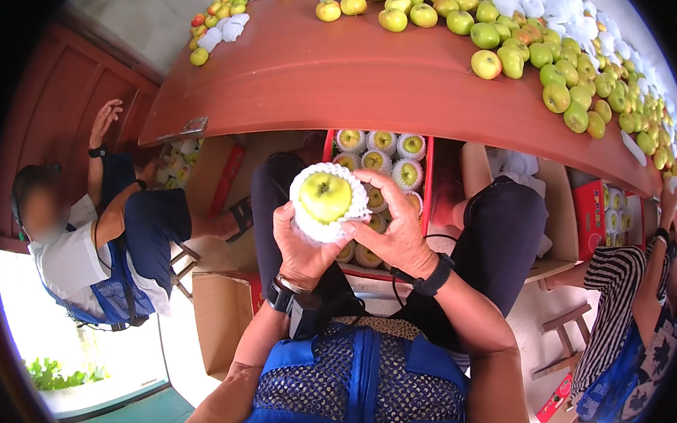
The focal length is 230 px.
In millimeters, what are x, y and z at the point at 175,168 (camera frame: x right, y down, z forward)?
(-599, -161, 686)

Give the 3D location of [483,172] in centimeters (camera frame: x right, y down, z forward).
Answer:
(35.6, -9.8, 48.6)

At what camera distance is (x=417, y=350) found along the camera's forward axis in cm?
22.6

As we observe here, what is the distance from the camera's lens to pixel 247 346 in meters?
0.284

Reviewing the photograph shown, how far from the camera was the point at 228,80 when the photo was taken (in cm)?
49.4

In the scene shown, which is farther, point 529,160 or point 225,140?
point 225,140

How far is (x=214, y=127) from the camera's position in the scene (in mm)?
487

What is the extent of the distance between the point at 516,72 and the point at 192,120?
0.764 meters

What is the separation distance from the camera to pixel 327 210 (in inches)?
9.94

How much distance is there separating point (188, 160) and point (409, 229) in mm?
837

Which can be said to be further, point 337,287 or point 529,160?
point 529,160

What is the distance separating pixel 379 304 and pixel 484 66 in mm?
719

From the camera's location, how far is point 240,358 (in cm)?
28.3

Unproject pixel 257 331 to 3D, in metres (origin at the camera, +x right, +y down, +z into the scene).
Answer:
(-0.118, 0.171, 0.287)

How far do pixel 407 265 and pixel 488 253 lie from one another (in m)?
0.135

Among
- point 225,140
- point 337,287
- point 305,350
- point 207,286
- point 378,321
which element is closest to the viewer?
point 305,350

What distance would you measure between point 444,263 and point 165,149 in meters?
1.050

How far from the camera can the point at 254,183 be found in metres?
0.423

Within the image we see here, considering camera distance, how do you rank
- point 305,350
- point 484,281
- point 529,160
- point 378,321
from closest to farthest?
point 305,350 < point 484,281 < point 378,321 < point 529,160

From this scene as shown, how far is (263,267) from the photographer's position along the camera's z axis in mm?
417

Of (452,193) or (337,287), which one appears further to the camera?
(452,193)

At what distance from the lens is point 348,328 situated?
32.5 centimetres

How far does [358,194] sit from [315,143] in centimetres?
55.8
